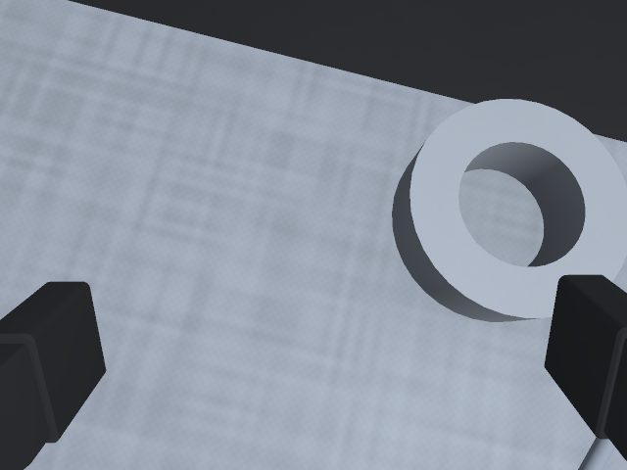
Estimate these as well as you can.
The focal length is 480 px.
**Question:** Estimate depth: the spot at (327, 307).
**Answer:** 0.127 metres

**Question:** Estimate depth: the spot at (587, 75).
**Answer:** 0.149 metres

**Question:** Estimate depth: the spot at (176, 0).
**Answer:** 0.145 metres

